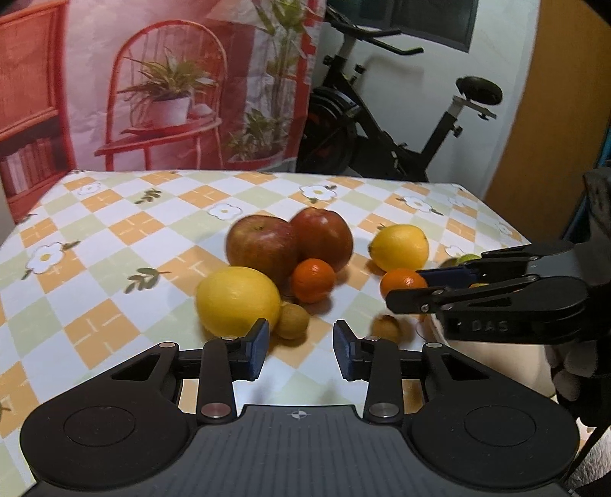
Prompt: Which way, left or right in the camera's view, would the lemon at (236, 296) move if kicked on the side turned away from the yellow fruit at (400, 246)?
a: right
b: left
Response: a: right

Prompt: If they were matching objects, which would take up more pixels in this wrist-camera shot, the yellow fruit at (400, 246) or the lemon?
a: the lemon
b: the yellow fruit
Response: a: the lemon

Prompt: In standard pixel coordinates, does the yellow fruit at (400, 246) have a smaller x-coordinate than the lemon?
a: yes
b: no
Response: b: no

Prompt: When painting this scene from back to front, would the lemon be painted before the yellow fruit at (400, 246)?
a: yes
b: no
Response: b: no

